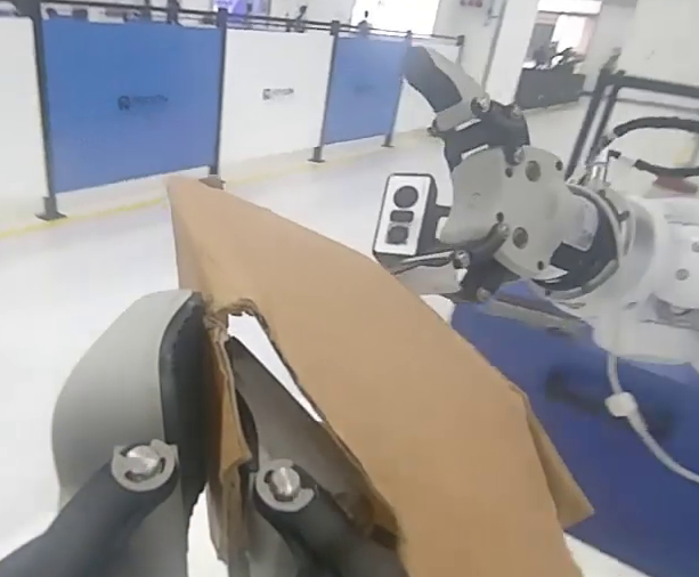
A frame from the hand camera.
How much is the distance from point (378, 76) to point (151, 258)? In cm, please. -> 354.7 cm
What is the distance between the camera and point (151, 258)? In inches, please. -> 111.3 in
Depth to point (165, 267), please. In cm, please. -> 274.9 cm
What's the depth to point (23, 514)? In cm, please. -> 121.0 cm
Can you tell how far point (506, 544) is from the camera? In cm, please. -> 8.7 cm
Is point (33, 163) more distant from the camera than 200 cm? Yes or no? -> yes
